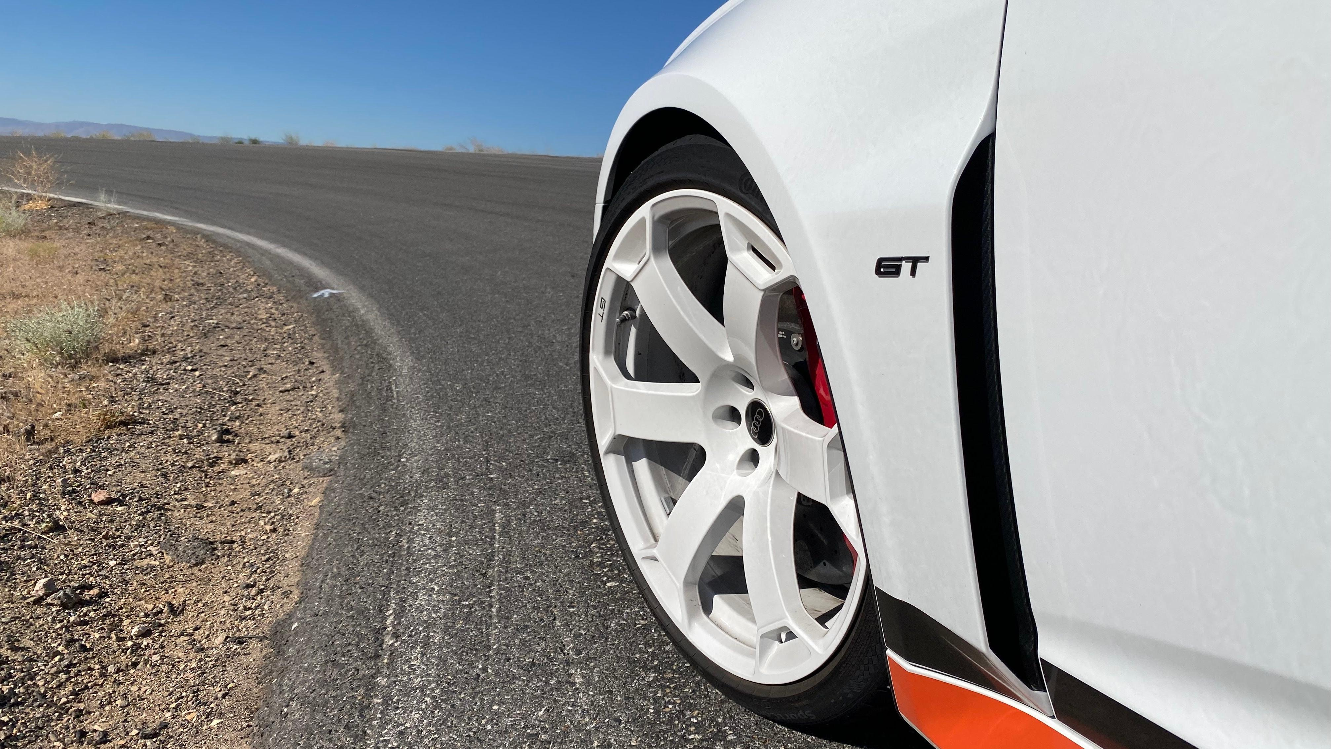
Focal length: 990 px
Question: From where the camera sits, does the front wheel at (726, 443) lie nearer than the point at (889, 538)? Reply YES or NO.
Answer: NO.

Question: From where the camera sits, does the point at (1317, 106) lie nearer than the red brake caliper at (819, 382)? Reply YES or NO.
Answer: YES.

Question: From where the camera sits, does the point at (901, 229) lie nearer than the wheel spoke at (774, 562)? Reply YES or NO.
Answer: YES.

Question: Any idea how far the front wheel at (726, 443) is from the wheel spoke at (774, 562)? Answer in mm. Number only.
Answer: 182

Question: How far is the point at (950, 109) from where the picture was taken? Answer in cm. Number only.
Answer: 81.7

